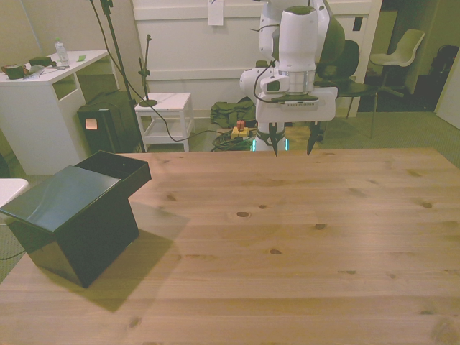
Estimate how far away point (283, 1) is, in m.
0.794
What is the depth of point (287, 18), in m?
0.601
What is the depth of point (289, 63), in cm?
63.4
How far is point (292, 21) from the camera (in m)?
0.594
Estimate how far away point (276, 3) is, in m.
0.811
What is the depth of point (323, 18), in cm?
71.4
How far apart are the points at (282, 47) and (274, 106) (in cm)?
13.4
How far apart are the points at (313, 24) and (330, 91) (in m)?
0.156
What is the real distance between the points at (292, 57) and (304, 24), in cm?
6.8
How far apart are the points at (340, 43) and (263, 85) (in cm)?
21.9
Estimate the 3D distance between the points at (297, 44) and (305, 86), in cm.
9.3
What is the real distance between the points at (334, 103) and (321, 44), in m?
0.145
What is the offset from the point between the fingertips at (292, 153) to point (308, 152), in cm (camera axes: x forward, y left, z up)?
-1.4, -3.9, 0.3
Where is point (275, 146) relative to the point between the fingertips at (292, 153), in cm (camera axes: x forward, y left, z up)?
-2.0, 5.0, 1.8
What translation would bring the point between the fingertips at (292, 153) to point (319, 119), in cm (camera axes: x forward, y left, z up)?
-6.3, -5.2, 8.0
